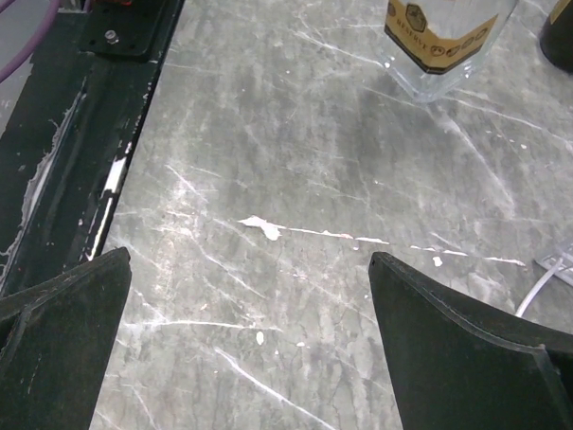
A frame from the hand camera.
<question>What's the length of the vector from the spot at pixel (318, 405) to the spot at pixel (116, 147), in centimeters?</question>
<answer>26.0 centimetres</answer>
<question>how far away is the spot at pixel (254, 72) from the camera in this shot
(in centimeters)</question>
<answer>37.6 centimetres</answer>
<question>Less than 17 centimetres between the lens and the spot at pixel (116, 147)? (yes/no)</question>
<answer>No</answer>
<question>Which is at less depth: the spot at pixel (124, 189) or the spot at pixel (318, 405)?</question>
<answer>The spot at pixel (318, 405)</answer>
<question>Which is further into the scene, the spot at pixel (247, 141) or the spot at pixel (251, 295)?</question>
<answer>The spot at pixel (247, 141)</answer>
